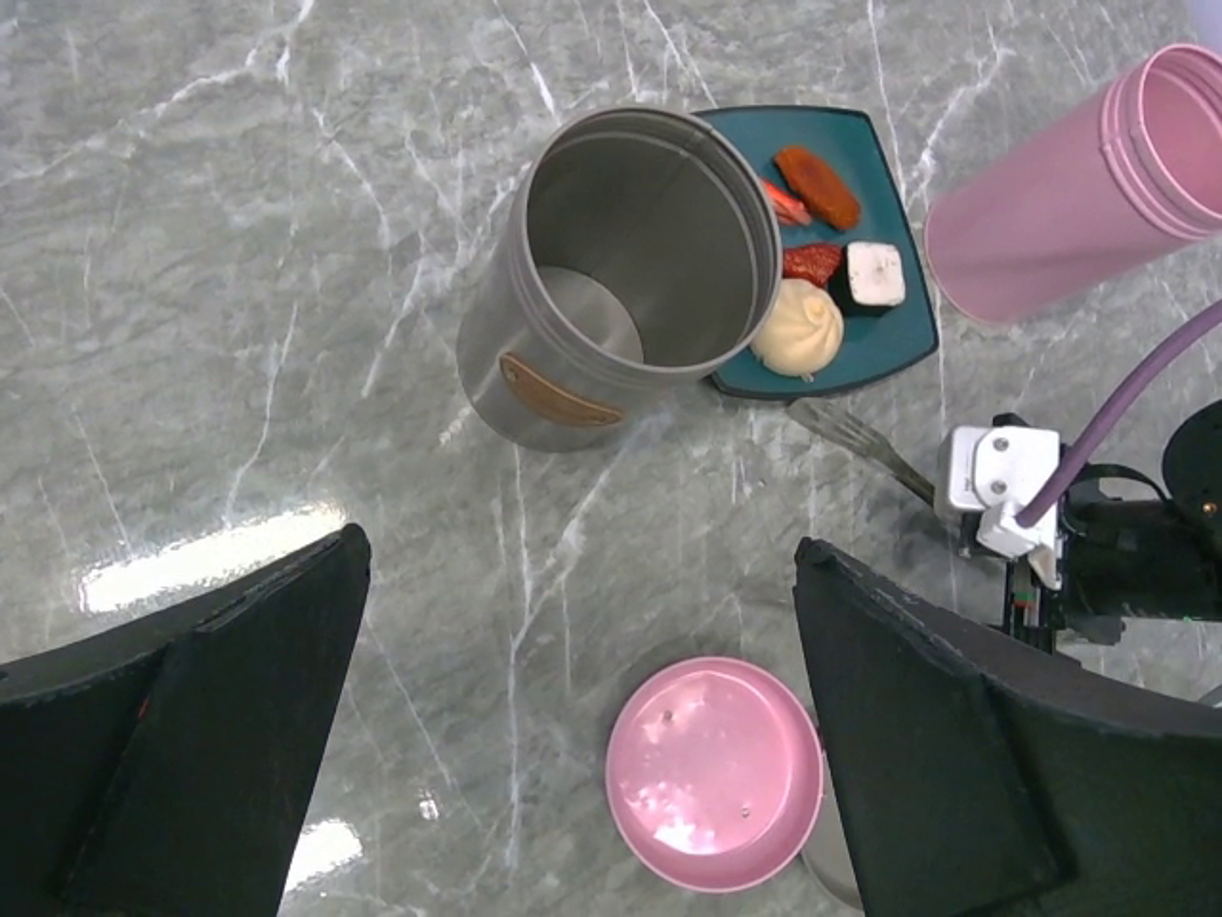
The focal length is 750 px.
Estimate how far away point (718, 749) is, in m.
0.399
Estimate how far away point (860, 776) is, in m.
0.110
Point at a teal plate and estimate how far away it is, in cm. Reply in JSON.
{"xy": [898, 339], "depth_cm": 47.6}
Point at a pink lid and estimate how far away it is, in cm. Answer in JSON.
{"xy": [715, 763], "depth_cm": 39.7}
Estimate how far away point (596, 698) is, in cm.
39.4
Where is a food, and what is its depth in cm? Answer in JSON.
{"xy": [812, 180], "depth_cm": 46.9}
